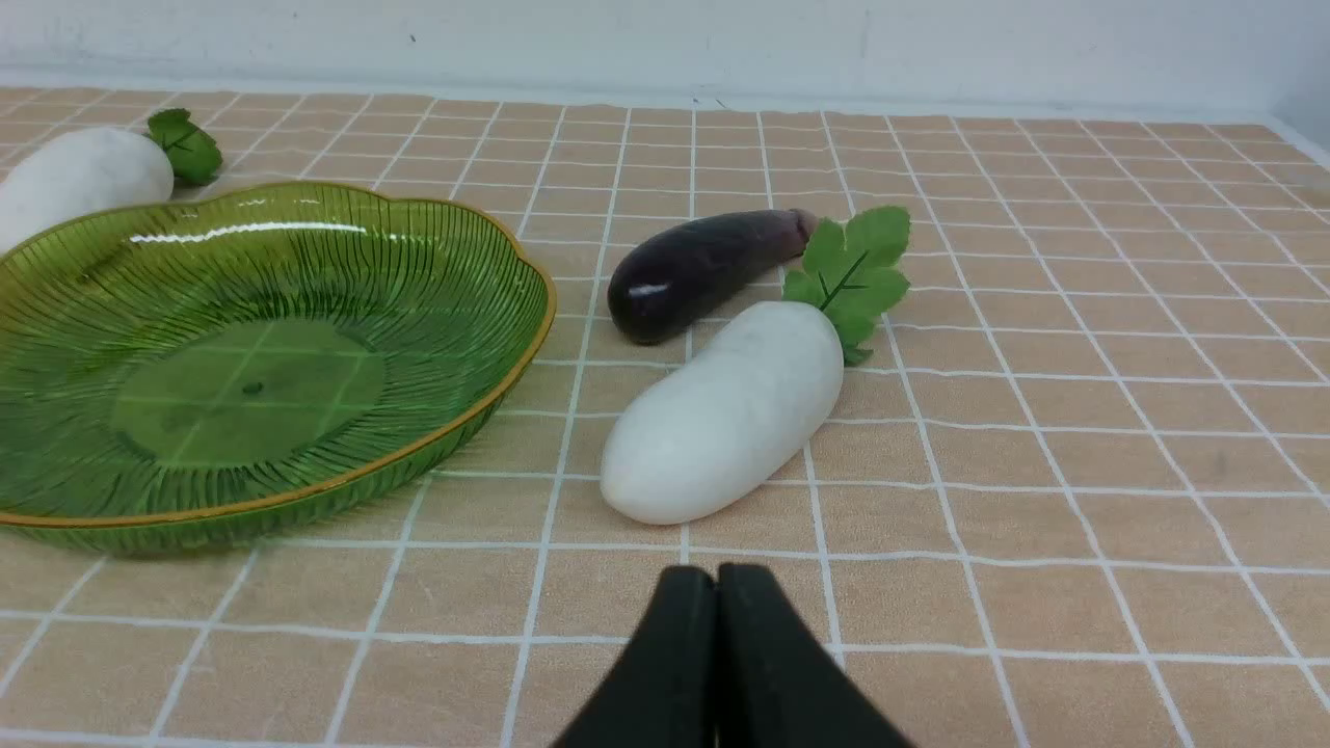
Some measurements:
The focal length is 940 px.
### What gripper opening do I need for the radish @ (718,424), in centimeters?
5.2 cm or so.

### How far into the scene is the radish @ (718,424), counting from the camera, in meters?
It's about 0.315 m away.

